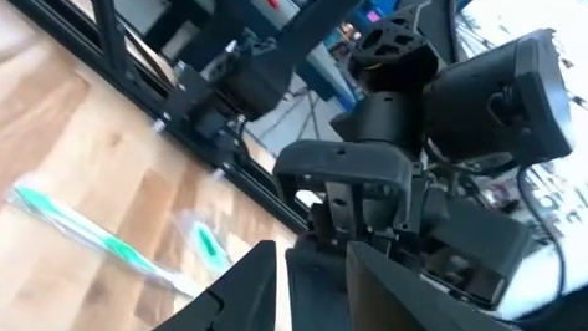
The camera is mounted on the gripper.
Depth-wise, the spot at pixel (230, 205) exceeds the spot at pixel (42, 169) by 21.3 centimetres.
The range offset of the spot at pixel (190, 71) beyond the spot at pixel (226, 280) is 56.7 centimetres.
Comparing how far the spot at pixel (209, 238) and the spot at pixel (57, 278) are from the camera, the nearer is the spot at pixel (57, 278).
From the lens, the spot at pixel (85, 103) is about 45.4 centimetres away.
The straight-line distance between the spot at pixel (226, 280) and the spot at pixel (230, 205) is 49.3 centimetres.
Taking depth into account, the spot at pixel (42, 169) and the spot at pixel (190, 71) are 33.7 centimetres apart.
The direct distance between the spot at pixel (57, 278) and the spot at pixel (209, 238) works out to 19.9 centimetres.
